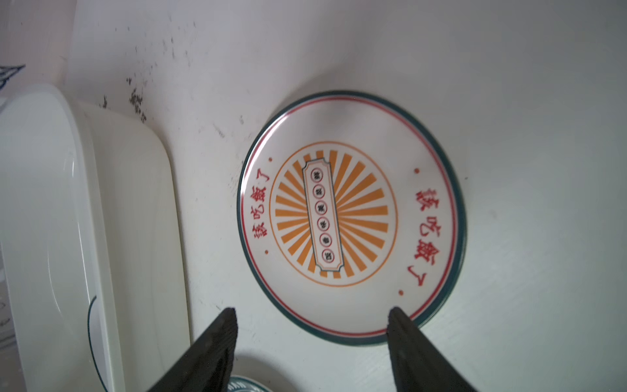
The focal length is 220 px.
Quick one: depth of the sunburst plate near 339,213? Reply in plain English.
Roughly 0.177 metres from the viewpoint.
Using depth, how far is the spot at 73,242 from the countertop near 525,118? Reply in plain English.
Approximately 0.620 metres.
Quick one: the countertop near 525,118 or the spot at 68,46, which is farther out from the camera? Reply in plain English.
That's the spot at 68,46.
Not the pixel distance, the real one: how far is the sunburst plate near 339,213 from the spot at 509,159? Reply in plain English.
It's about 0.110 metres.
